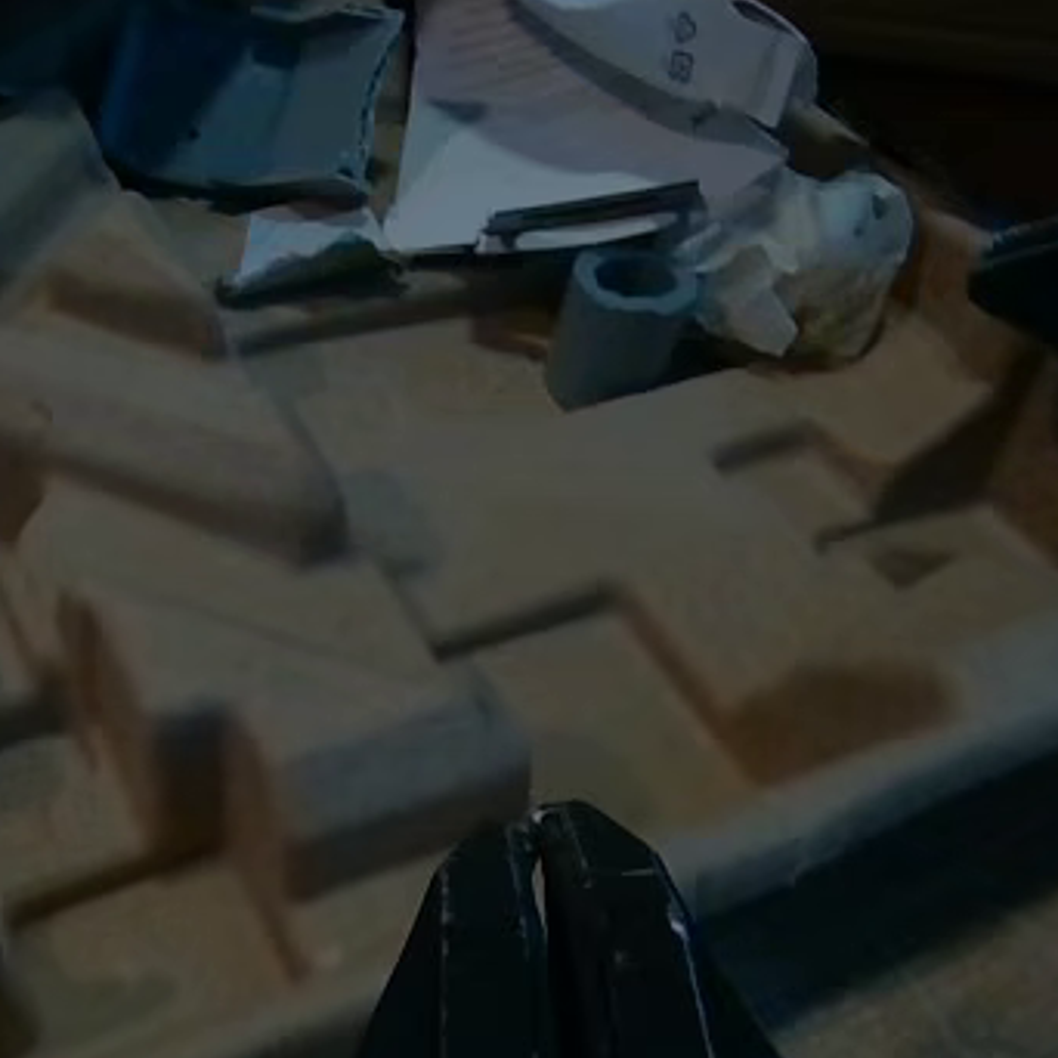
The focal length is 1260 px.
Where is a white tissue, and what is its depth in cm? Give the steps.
Pixel: (802, 270)
Opposite edges: (681, 258), (898, 267)
Size in pixels = √((898 - 681)² + (267 - 258)²) = 217 px
Real size ≈ 4.7 cm
Distance from the camera = focal length × real size / size in pixels = 1260 × 4.7 / 217 = 27.3 cm
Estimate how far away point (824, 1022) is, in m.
0.190
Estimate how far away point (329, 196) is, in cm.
30.7
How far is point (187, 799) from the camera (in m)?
0.187
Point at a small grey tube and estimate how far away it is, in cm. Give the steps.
Pixel: (629, 301)
Opposite edges: (601, 401), (644, 252)
Size in pixels = √((644 - 601)² + (401 - 252)²) = 155 px
Real size ≈ 3.4 cm
Distance from the camera = focal length × real size / size in pixels = 1260 × 3.4 / 155 = 27.6 cm
